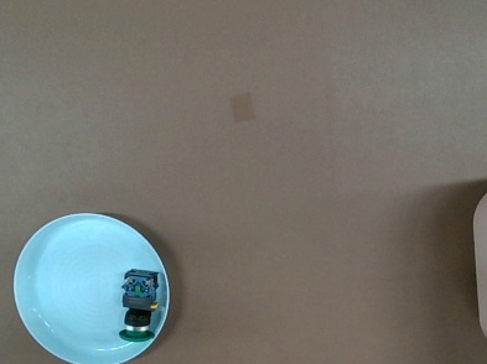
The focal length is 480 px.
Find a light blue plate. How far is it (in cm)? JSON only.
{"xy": [73, 263], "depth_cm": 57.0}
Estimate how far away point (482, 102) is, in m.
0.519
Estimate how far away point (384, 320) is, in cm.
55.9
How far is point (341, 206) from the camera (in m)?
0.544
